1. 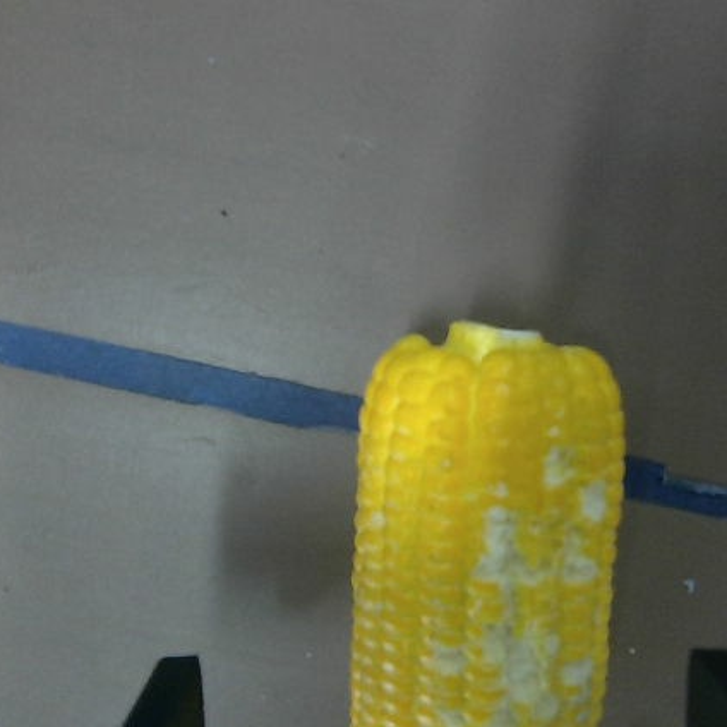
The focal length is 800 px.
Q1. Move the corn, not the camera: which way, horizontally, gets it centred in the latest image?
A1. Left.

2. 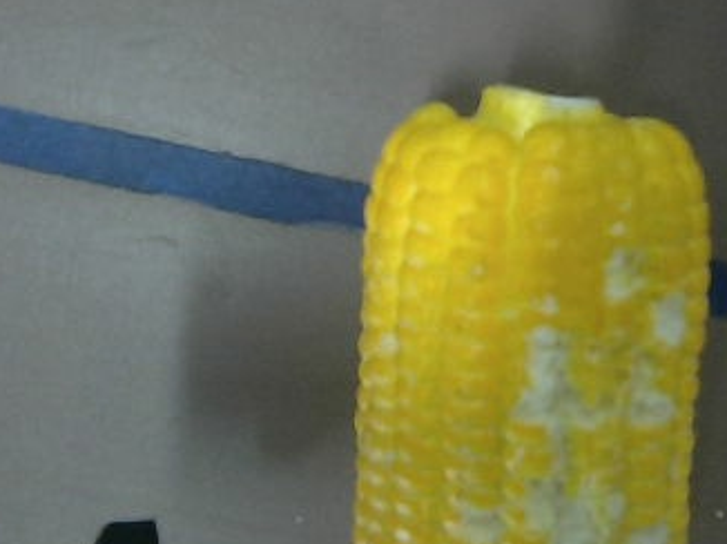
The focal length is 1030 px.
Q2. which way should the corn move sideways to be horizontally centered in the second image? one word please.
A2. Left.

